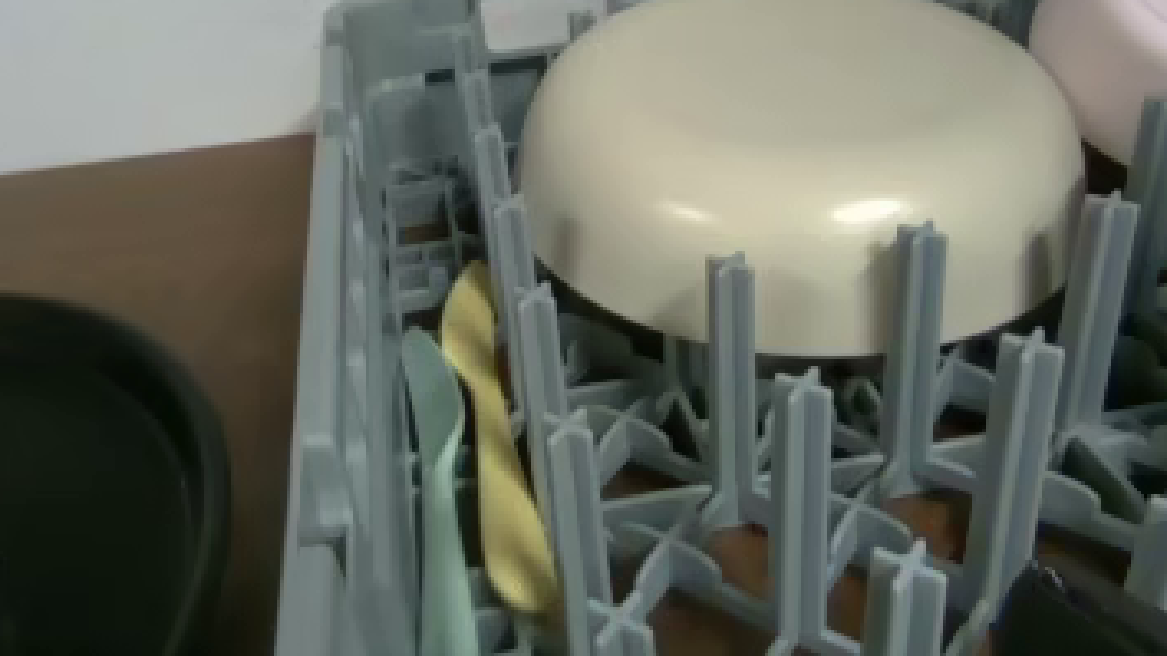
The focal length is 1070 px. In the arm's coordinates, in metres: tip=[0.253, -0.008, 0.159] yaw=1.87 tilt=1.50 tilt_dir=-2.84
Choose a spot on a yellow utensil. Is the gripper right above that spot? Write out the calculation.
Yellow utensil: at (515, 535)
Going straight down, the gripper lands: below the picture
Error right in the picture ≈ -0.014 m
Error up in the picture ≈ 0.148 m
Picture right, in the arm's axes = (cos(yaw), sin(yaw)) = (cos(1.87), sin(1.87)) = (-0.295, 0.956)
Picture up, in the arm's axes = (-sin(yaw), cos(yaw)) = (-0.956, -0.295)
Move = error right * picture right + error up * picture up = -0.014 * (-0.295, 0.956) + 0.148 * (-0.956, -0.295) = (-0.137, -0.057) m
New position = tip + move = (0.253, -0.008) + (-0.137, -0.057) = (0.116, -0.065) m
Distance to move = sqrt((-0.137)^2 + (-0.057)^2) = 0.148 m
Lined up (within 0.02 m)? 0.148 >= 0.02, so no
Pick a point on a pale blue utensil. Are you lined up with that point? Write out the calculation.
Pale blue utensil: at (449, 654)
Going straight down, the gripper lands: below the picture
Error right in the picture ≈ -0.030 m
Error up in the picture ≈ 0.112 m
Picture right, in the arm's axes = (cos(yaw), sin(yaw)) = (cos(1.87), sin(1.87)) = (-0.295, 0.956)
Picture up, in the arm's axes = (-sin(yaw), cos(yaw)) = (-0.956, -0.295)
Move = error right * picture right + error up * picture up = -0.030 * (-0.295, 0.956) + 0.112 * (-0.956, -0.295) = (-0.098, -0.062) m
New position = tip + move = (0.253, -0.008) + (-0.098, -0.062) = (0.155, -0.070) m
Distance to move = sqrt((-0.098)^2 + (-0.062)^2) = 0.116 m
Lined up (within 0.02 m)? 0.116 >= 0.02, so no
